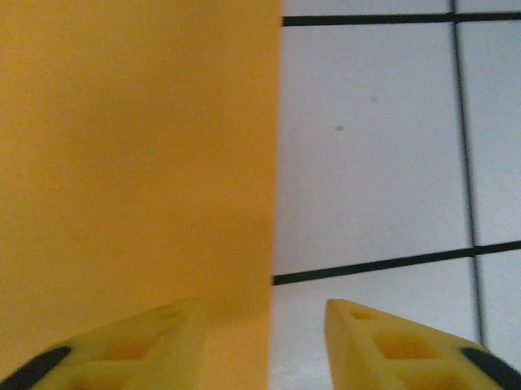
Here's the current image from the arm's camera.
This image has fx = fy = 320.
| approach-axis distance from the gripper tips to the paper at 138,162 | 4.2 cm |
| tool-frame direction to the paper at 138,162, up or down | up |
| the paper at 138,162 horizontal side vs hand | left |
